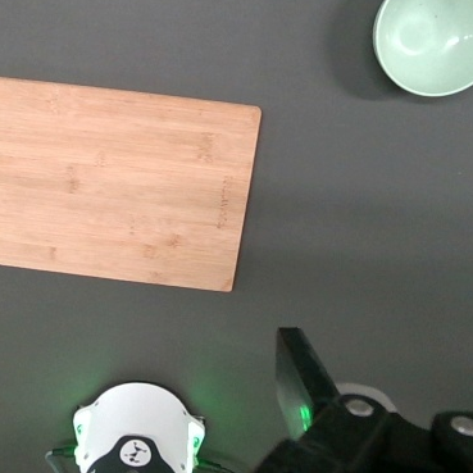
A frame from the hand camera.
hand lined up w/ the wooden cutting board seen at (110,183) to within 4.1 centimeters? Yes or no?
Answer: no
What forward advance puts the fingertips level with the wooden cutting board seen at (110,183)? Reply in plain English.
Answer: Depth-wise, along the approach, the wooden cutting board seen at (110,183) lies in front of the fingers by 440 millimeters.
